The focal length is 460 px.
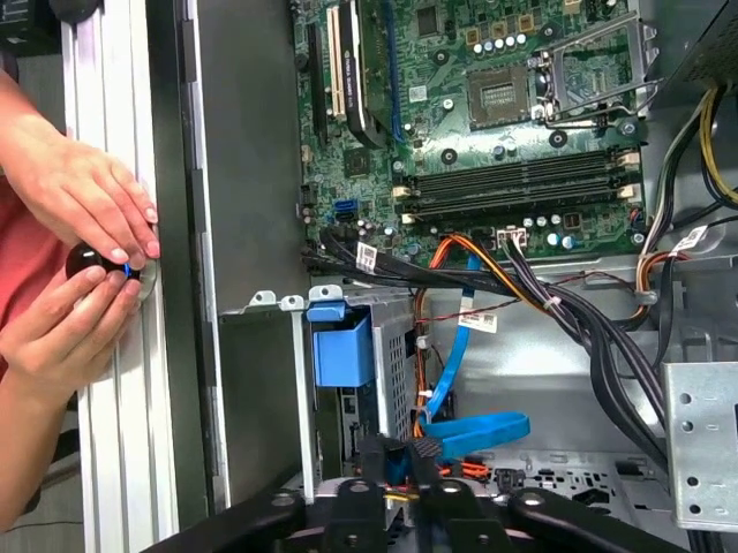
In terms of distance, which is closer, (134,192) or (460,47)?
(460,47)

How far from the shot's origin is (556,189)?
0.31 meters

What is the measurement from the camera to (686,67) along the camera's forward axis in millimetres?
248

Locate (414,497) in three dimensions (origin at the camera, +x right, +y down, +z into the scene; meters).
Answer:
(0.013, 0.058, 0.123)

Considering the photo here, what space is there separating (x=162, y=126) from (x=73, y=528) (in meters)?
1.80

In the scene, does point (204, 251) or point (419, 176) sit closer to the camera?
point (204, 251)

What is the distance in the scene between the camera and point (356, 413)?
8.61 inches

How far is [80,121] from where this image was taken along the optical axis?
49.0 centimetres

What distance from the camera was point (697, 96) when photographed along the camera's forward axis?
28.9 centimetres

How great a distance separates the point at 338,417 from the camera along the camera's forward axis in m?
0.22

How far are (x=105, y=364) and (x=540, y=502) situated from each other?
18.09 inches

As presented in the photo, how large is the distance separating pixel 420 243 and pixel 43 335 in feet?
1.09

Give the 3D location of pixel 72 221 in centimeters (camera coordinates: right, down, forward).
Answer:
(-25.2, -5.1, 38.9)

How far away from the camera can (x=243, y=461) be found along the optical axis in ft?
0.84

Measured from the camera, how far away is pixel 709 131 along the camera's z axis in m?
0.27

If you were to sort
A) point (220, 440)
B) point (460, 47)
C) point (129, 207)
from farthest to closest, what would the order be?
point (129, 207), point (460, 47), point (220, 440)

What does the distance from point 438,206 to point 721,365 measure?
208 millimetres

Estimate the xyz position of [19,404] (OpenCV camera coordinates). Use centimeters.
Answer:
(-35.6, 12.7, 46.4)

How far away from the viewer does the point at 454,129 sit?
0.34 m

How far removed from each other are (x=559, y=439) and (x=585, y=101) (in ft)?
0.78

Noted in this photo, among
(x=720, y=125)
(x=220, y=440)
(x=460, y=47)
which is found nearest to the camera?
(x=220, y=440)

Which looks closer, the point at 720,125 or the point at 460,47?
the point at 720,125
